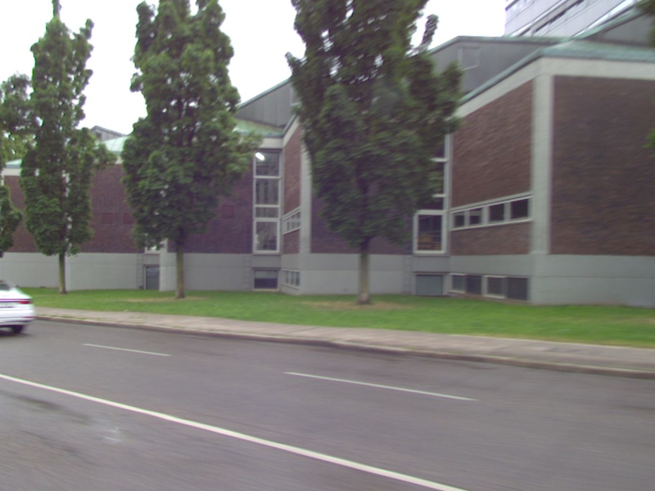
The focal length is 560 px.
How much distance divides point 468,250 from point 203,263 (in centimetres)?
1477

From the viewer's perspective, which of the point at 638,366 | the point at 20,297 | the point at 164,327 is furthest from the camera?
the point at 164,327

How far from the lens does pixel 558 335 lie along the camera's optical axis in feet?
42.7

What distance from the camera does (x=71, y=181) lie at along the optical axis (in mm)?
30153

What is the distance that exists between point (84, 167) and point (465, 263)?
2294 centimetres

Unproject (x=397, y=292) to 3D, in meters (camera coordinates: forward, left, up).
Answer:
(27.04, -3.21, -2.17)

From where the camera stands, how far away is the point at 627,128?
21.6 m

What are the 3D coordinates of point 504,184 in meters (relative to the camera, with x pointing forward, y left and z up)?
(23.21, -6.79, 2.30)

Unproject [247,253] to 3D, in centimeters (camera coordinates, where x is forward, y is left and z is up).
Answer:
(3264, 473, -46)

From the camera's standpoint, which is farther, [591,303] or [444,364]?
[591,303]

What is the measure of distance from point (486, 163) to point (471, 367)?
51.4 feet

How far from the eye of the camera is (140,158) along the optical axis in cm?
2486

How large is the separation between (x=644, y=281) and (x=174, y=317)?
16537 mm

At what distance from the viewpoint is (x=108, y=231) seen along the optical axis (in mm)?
37652

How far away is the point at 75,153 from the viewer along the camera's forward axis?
2995cm

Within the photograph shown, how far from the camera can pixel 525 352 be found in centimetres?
1104

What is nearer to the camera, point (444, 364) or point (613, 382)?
point (613, 382)

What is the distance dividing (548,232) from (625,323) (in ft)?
18.0

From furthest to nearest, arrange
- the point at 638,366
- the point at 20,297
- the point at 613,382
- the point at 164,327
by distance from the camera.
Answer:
1. the point at 164,327
2. the point at 20,297
3. the point at 638,366
4. the point at 613,382

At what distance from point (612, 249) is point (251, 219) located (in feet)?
60.7

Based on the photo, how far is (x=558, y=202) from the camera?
68.4ft

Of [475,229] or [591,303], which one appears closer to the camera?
[591,303]

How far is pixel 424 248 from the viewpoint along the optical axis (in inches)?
1102
